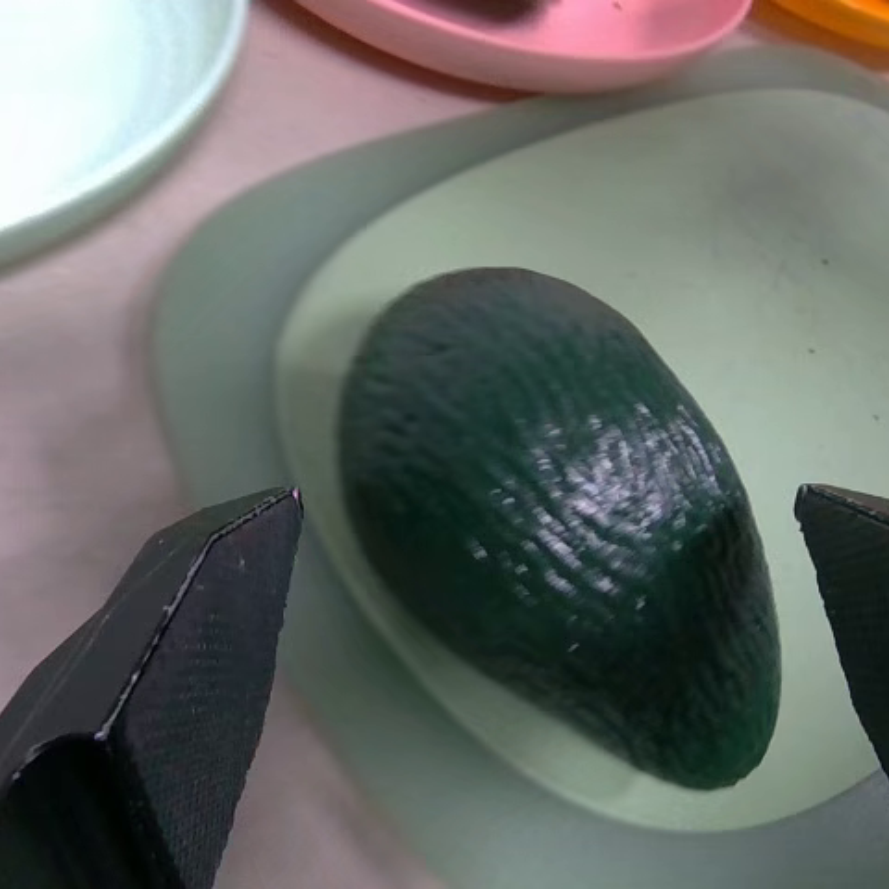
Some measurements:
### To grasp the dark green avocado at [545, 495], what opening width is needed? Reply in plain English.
Approximately 5.3 centimetres.

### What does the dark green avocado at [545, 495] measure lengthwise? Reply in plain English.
Best guess, 8.7 centimetres.

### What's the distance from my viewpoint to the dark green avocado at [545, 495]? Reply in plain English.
Estimated at 10.0 centimetres.

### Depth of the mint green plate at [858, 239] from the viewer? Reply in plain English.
Maybe 23.7 centimetres.

